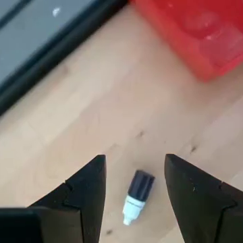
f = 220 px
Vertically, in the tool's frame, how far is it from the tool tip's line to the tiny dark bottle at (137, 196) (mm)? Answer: From the hand camera's perspective, the tiny dark bottle at (137, 196) is offset from the gripper centerline by 66 mm down.
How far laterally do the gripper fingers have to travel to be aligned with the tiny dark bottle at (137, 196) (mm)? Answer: I need to move sideways to line up with the tiny dark bottle at (137, 196), and the move is 10 mm right.
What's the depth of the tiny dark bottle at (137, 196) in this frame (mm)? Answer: The estimated depth of the tiny dark bottle at (137, 196) from the camera is 185 mm.
